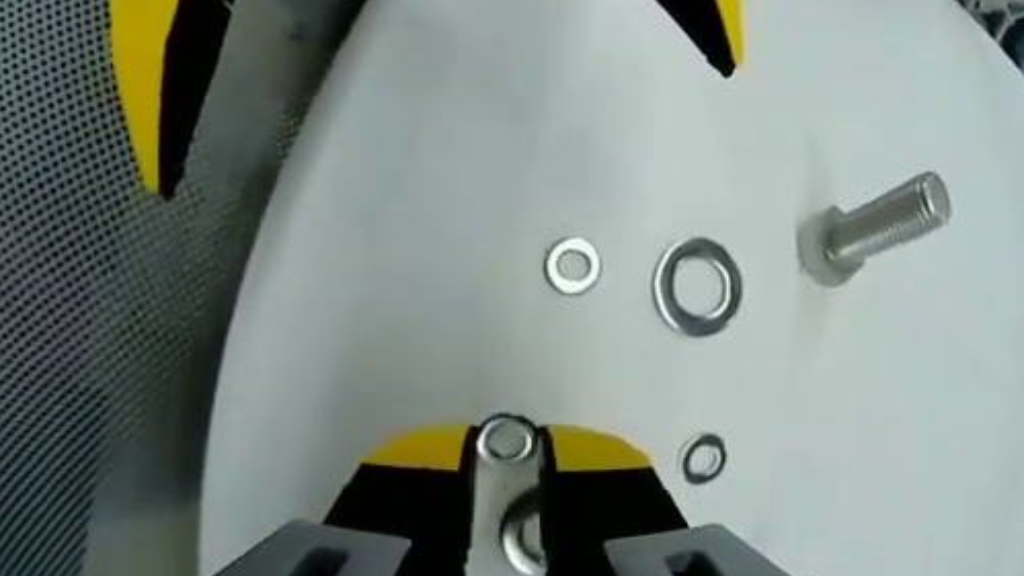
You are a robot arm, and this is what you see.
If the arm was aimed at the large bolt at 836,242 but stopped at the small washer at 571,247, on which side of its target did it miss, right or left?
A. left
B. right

A. left

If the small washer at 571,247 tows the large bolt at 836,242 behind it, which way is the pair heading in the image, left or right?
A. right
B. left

B. left

